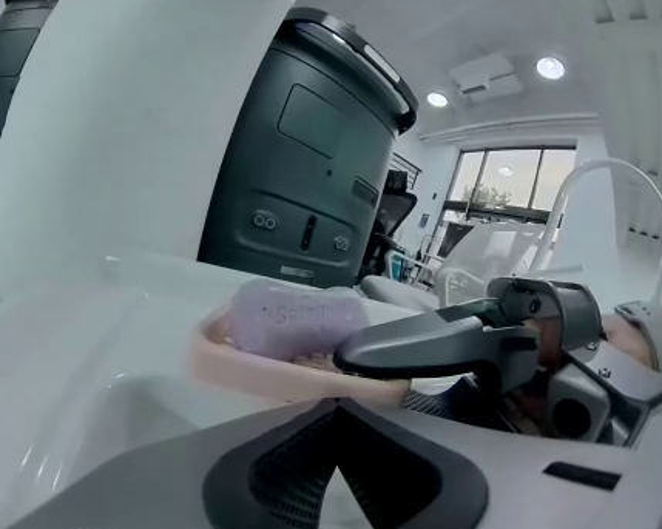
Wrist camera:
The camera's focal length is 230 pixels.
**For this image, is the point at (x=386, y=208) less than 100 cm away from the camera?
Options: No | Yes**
No

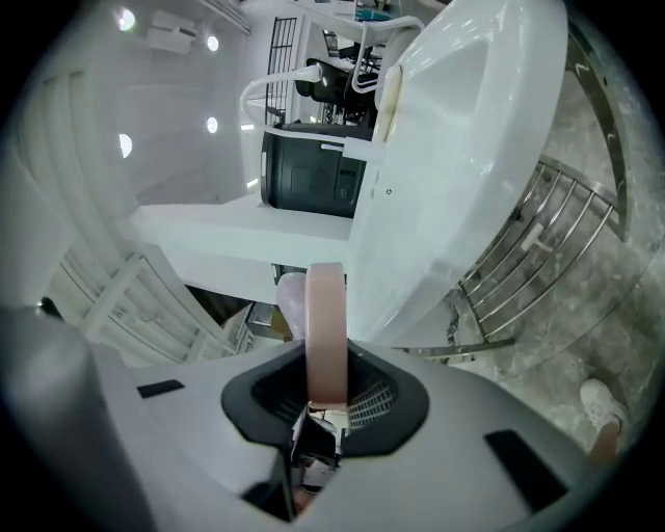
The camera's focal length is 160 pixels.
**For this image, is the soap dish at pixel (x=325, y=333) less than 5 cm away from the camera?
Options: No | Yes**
No

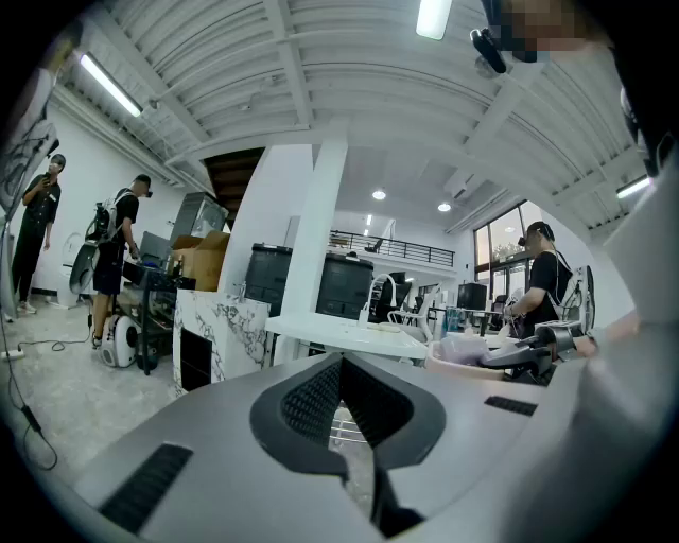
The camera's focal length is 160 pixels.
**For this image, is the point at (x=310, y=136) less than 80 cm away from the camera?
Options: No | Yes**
No

